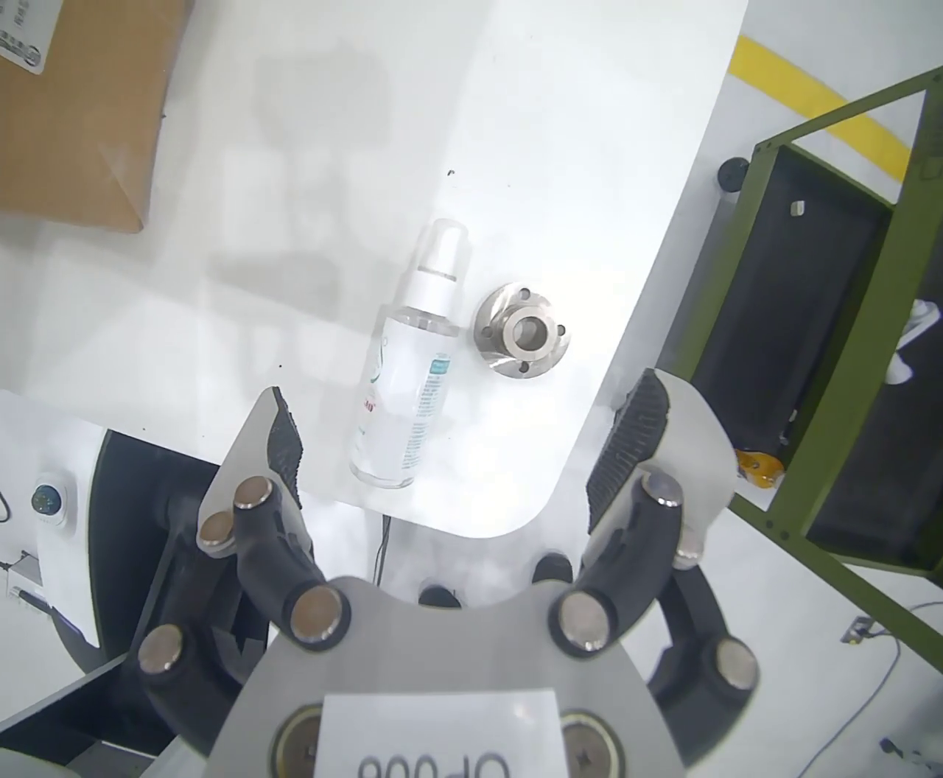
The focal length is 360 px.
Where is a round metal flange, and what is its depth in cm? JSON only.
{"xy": [521, 339], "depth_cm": 20.3}
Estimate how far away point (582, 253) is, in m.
0.202
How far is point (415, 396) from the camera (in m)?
0.174
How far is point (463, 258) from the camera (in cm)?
20.2
